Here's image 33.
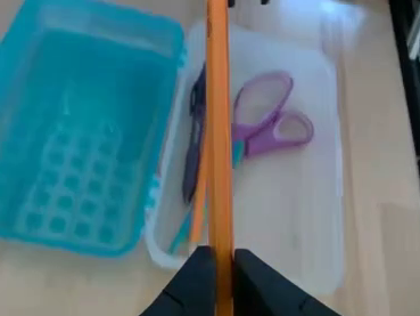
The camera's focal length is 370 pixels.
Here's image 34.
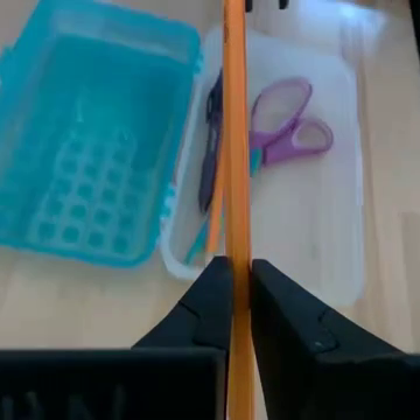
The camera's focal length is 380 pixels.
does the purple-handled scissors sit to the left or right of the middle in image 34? right
